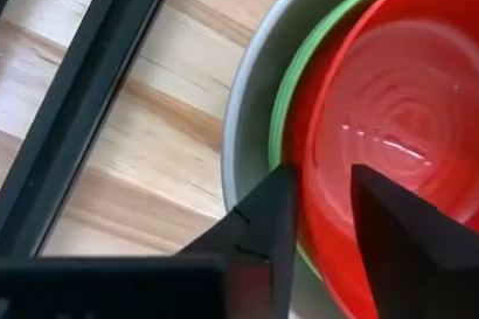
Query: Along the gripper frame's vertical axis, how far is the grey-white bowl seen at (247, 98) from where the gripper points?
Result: Up by 21 mm
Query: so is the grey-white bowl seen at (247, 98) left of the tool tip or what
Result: Yes
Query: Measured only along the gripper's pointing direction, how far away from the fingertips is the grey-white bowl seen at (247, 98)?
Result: Approximately 9 mm
